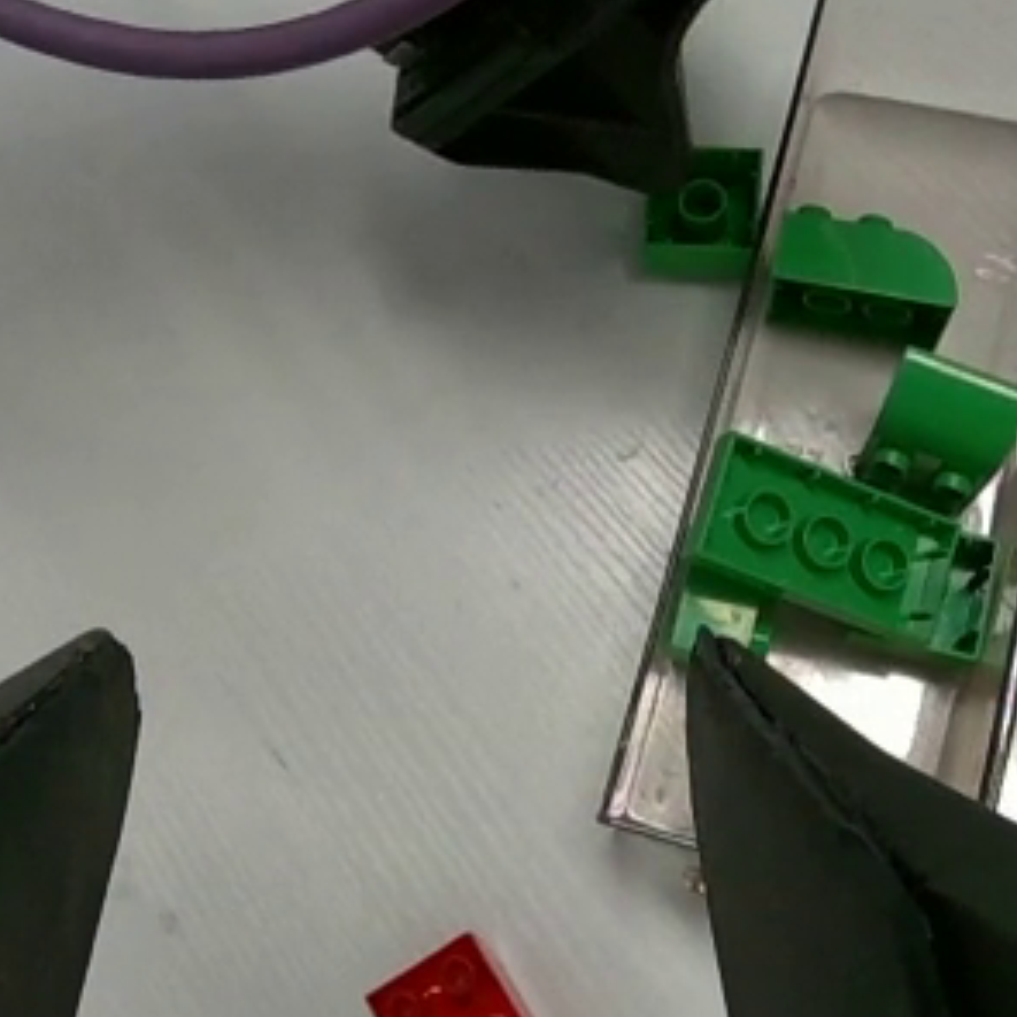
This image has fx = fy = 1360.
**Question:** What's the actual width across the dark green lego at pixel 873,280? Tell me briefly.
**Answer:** About 1.8 inches, judging by the image.

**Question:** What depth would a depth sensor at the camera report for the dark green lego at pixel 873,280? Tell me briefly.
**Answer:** Roughly 13.6 inches.

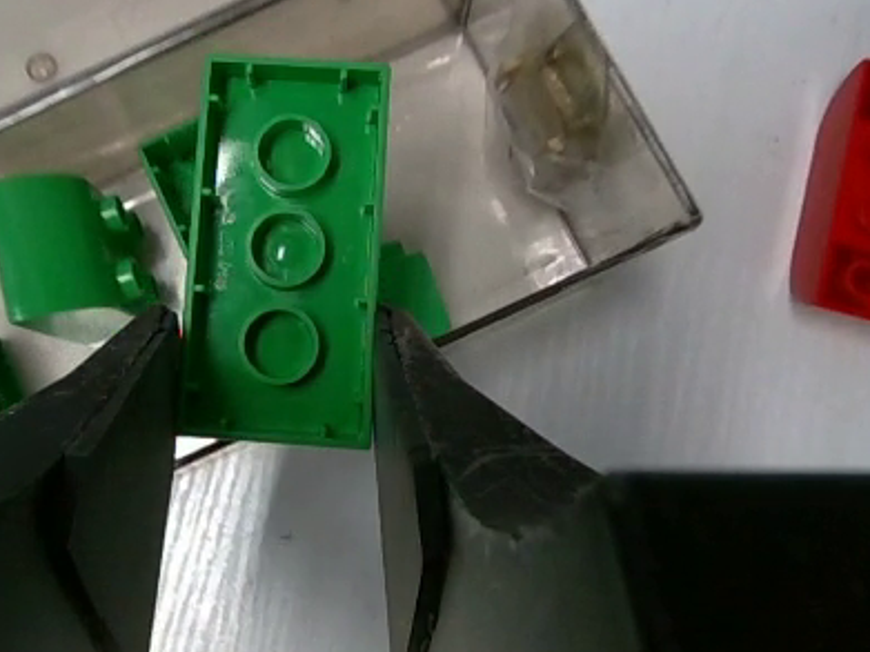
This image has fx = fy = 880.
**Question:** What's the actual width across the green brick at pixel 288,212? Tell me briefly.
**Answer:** About 1.2 inches, judging by the image.

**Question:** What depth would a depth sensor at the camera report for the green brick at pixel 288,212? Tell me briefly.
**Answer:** Roughly 5.7 inches.

